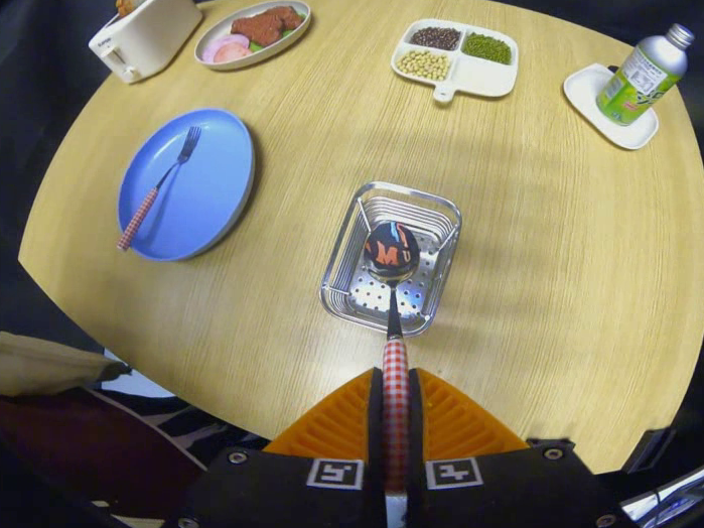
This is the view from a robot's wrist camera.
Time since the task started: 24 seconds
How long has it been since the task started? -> 24 seconds
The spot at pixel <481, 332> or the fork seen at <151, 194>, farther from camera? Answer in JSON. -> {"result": "fork seen at <151, 194>"}
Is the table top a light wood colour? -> Yes, the table top has a light wood colour.
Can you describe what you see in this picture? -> My gripper is holding a utensil with a red-and-white checkered handle over a metal basket on a wooden table, with a blue plate, a divided dish, a green bottle and some food items around it.
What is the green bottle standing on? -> The green bottle is standing on a small white dish.
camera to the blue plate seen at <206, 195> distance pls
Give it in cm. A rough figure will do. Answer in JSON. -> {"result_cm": 35}
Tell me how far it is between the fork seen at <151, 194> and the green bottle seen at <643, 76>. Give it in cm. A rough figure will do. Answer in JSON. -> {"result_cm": 57}
